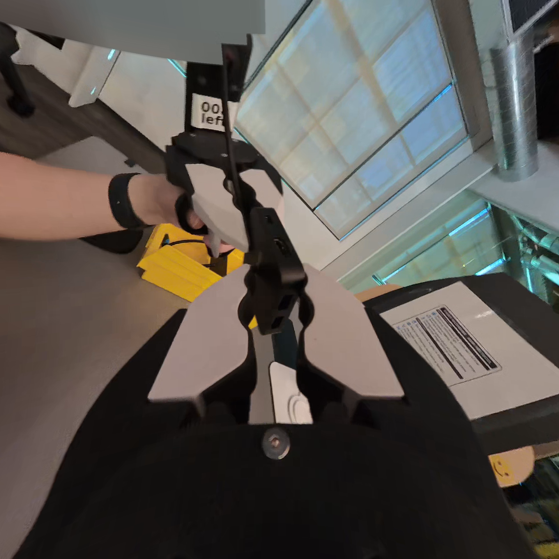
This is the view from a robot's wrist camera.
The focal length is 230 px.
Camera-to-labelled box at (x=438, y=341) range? 39.8 cm
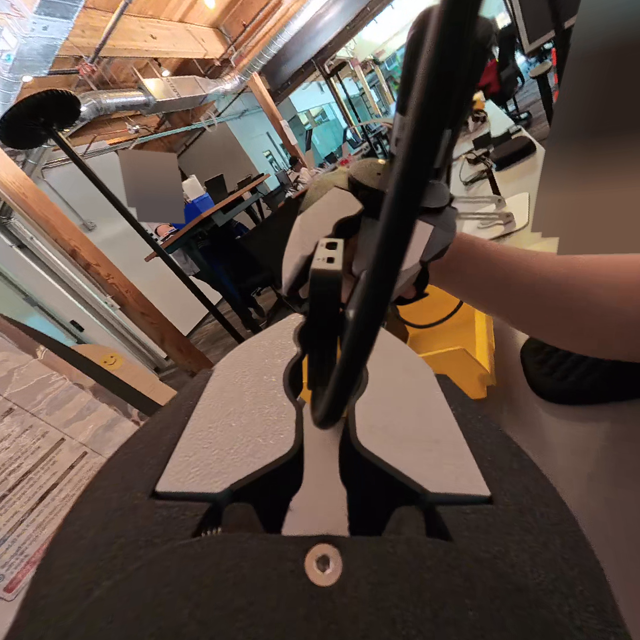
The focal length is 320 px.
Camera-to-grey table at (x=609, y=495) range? 26.2 cm
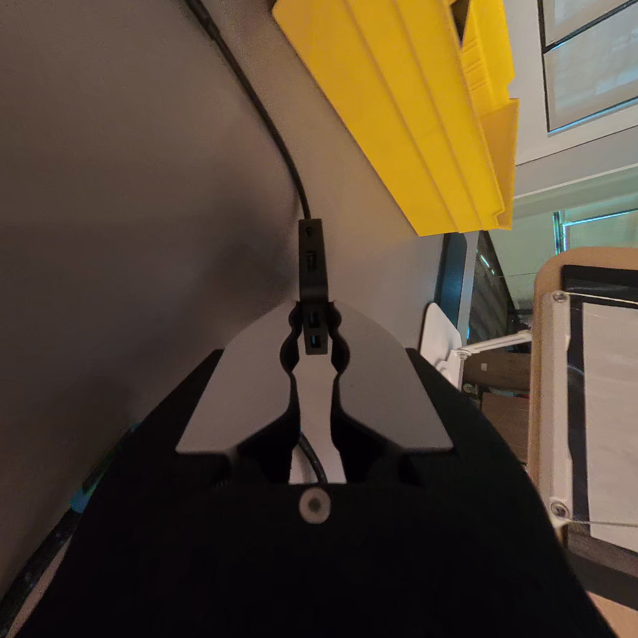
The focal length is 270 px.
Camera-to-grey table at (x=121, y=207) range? 12.5 cm
